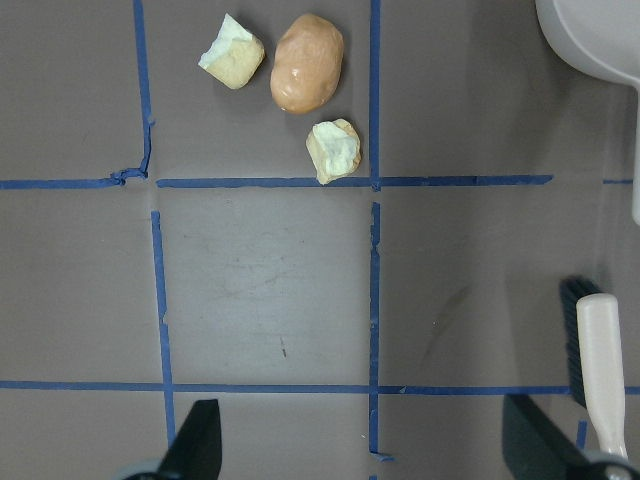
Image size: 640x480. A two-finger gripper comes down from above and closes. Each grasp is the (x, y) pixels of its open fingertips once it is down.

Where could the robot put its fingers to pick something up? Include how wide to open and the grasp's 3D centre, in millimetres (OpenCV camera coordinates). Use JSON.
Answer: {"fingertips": [[302, 161], [368, 137]], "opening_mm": 72, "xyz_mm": [13, -95, 479]}

